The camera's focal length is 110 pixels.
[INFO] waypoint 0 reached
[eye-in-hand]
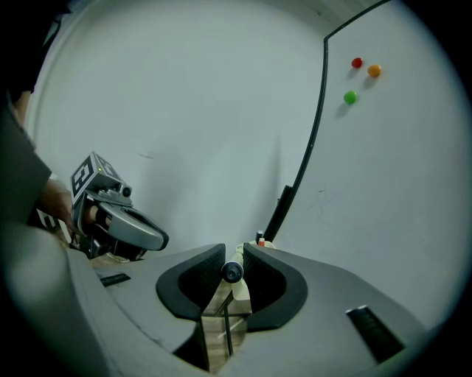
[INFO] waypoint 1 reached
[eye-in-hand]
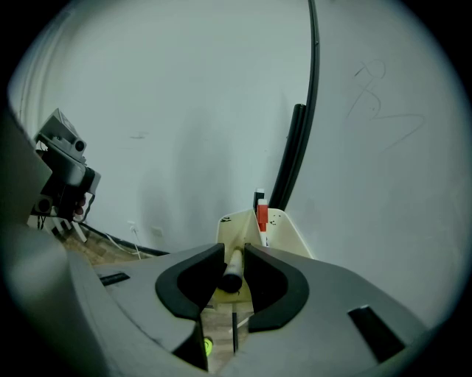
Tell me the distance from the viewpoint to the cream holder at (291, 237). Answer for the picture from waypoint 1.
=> Approximately 13.1 cm.
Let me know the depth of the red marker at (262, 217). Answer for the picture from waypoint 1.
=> Approximately 14.2 cm.
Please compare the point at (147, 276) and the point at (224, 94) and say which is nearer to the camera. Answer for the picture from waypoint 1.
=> The point at (147, 276).
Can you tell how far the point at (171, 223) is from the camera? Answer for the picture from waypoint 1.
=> Approximately 69.7 cm.
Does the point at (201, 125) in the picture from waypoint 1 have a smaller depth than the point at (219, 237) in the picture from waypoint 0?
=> Yes.
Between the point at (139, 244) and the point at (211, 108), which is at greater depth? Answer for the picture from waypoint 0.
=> The point at (211, 108).
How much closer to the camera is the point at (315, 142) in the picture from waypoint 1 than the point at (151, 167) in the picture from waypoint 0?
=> 44.7 cm.
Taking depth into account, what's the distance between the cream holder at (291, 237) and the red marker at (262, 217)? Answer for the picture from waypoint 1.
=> Approximately 4.8 cm.
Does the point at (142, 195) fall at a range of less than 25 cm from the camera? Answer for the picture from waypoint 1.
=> No.
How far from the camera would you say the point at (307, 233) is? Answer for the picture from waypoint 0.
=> Approximately 19.3 cm.
